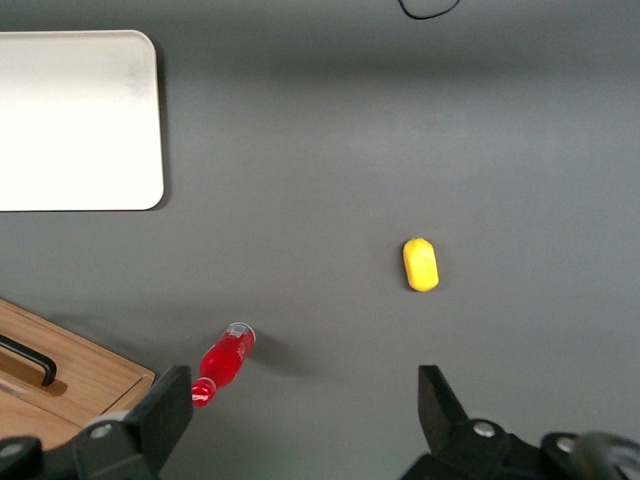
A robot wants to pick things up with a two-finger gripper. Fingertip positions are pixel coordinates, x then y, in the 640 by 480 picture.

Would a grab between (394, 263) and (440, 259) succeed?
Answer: Yes

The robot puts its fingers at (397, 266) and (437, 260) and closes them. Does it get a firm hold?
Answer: Yes

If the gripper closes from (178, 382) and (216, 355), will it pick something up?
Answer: No

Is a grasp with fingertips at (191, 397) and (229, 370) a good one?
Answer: Yes

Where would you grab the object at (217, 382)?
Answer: [[187, 375], [233, 384]]

